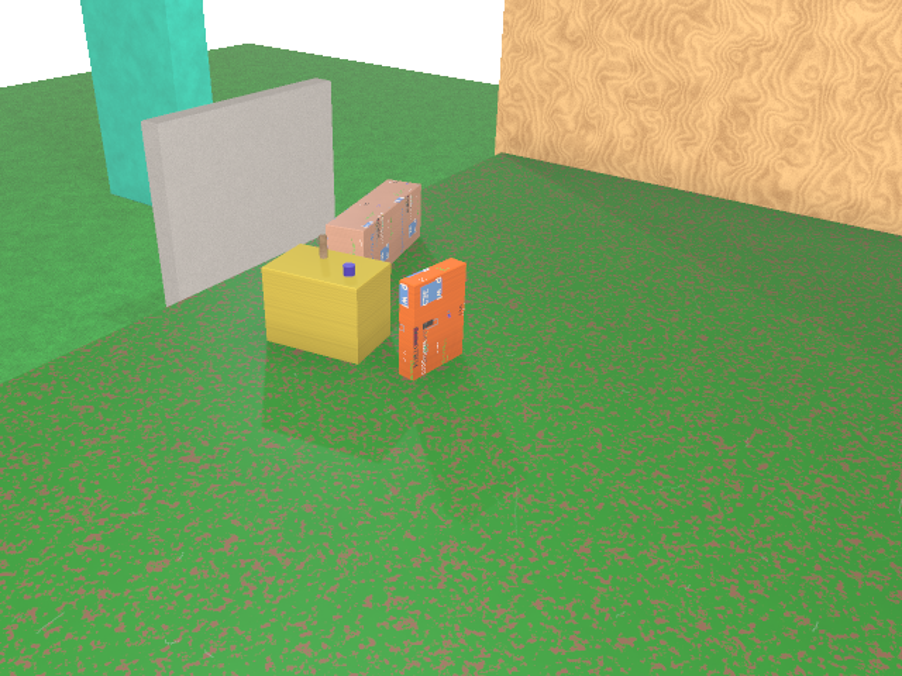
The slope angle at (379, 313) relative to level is 90 deg.
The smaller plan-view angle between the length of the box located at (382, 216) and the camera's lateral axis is 71 deg.
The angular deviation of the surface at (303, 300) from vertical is 0 deg.
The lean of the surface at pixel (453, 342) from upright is 0 deg.
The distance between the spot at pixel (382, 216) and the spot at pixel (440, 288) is 8.0 inches.
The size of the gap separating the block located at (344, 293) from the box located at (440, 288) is 1.5 inches.
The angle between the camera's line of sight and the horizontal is 29 deg.
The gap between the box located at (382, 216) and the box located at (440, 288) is 5.6 inches.
